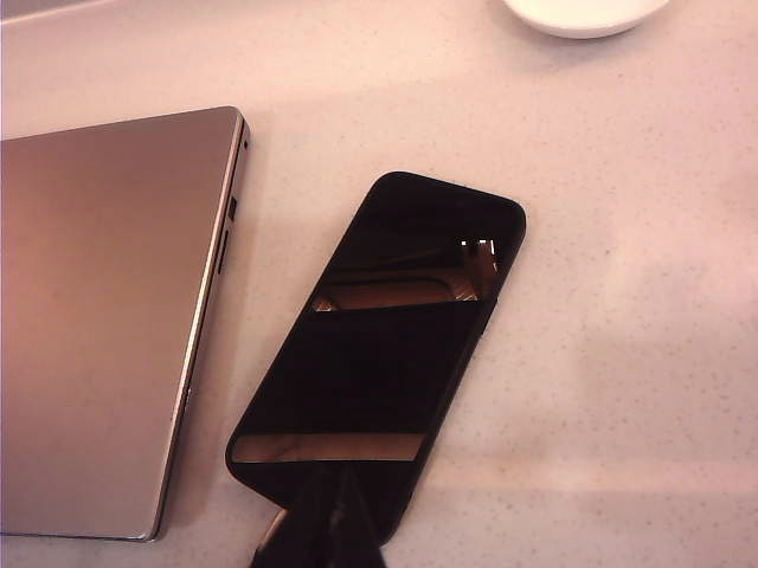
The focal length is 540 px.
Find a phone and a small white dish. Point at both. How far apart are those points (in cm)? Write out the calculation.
Phone: at (357, 391), depth ≈ 23.0 cm
Small white dish: at (596, 17), depth ≈ 29.3 cm
Offset in the image plane ≈ 22.8 cm
Depth offset = 29.3 - 23.0 = 6.3 cm
Straight-line distance = sqrt(offset in the image plane^2 + depth offset^2) = sqrt(22.8^2 + 6.3^2) = 23.7 cm
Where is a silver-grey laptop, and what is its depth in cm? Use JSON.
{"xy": [120, 210], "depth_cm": 29.7}
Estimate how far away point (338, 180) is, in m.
0.298
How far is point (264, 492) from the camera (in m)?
0.220
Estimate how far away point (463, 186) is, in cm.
27.8
